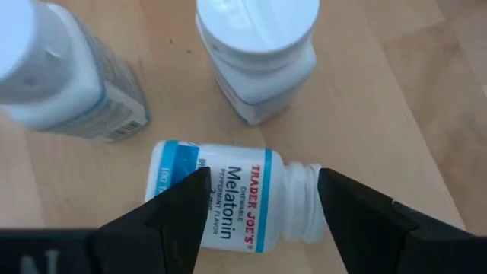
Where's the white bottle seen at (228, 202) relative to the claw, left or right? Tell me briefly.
The white bottle seen at (228, 202) is positioned to the gripper's left.

